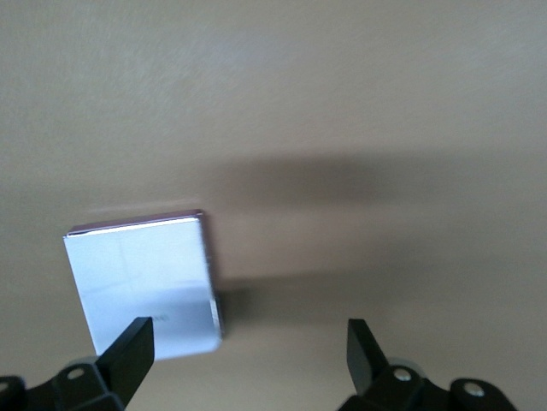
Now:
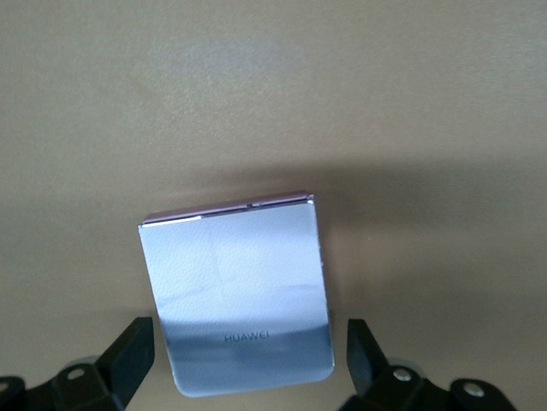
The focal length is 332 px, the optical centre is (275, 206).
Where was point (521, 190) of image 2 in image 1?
[356, 211]
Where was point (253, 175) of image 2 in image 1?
[157, 196]
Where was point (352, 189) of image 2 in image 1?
[233, 208]
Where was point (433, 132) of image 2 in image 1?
[292, 168]
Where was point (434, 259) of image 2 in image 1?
[296, 260]
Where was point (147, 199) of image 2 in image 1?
[73, 214]
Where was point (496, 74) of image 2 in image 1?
[335, 128]
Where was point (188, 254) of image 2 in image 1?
[103, 258]
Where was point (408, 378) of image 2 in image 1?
on the gripper
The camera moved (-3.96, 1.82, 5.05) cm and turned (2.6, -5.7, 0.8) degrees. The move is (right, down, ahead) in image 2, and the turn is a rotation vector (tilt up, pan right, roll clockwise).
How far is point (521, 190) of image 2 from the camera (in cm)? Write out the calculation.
In image 1: (356, 211)
Lens distortion: small
With the camera's turn undone = (356, 211) rotated by (-2.6, 5.7, -0.8) degrees = (392, 225)
Disparity in x = 392 - 521 = -129 px
Pixels from centre = 392 - 275 = 117 px
Depth = (focal length * move right - pixels from centre * move ahead) / disparity = (332 * (-3.96) - 117 * 5.05) / (-129) = (-1314.72 - 590.85) / (-129) = -1905.57 / (-129) = 14.8 cm
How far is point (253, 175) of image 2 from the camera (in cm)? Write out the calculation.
In image 1: (157, 196)
Lens distortion: small
With the camera's turn undone = (157, 196) rotated by (-2.6, 5.7, -0.8) degrees = (193, 213)
Disparity in x = 193 - 253 = -60 px
Pixels from centre = 193 - 275 = -82 px
Depth = (focal length * move right - pixels from centre * move ahead) / disparity = (332 * (-3.96) - (-82) * 5.05) / (-60) = (-1314.72 - (-414.1)) / (-60) = -900.62 / (-60) = 15.0 cm
